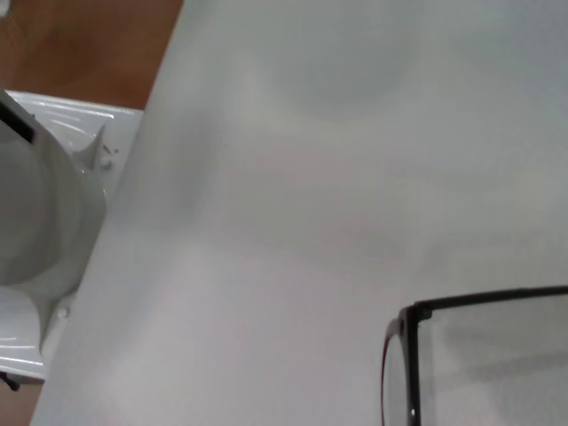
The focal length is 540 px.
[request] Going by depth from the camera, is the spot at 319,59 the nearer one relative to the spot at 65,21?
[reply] Yes
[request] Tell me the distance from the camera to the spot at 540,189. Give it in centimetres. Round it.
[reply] 24
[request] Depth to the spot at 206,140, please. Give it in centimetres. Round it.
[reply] 25
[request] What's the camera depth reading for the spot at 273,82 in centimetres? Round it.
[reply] 25
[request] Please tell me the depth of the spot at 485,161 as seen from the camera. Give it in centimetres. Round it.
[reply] 25
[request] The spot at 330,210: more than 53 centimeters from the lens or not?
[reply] No
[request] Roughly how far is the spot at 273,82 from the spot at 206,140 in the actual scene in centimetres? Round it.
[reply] 4
